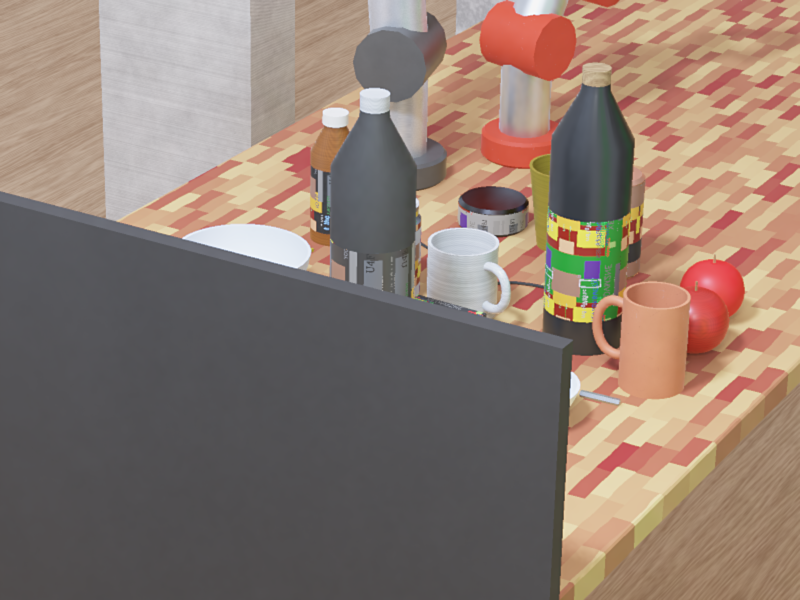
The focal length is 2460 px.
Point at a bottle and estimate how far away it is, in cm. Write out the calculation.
Position in the image: (588, 215)
Edges: (581, 355), (597, 63)
Size in the image = √((597 - 581)² + (355 - 63)²) = 292 px
Actual size ≈ 31.8 cm
Distance from the camera = focal length · actual size / size in the image = 2460 · 31.8 / 292 = 267.9 cm
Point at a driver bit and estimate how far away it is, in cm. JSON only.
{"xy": [600, 397], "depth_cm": 253.3}
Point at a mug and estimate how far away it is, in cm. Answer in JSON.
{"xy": [467, 270], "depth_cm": 267.0}
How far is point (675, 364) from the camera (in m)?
2.54
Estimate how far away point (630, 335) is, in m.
2.53
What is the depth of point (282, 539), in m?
2.27
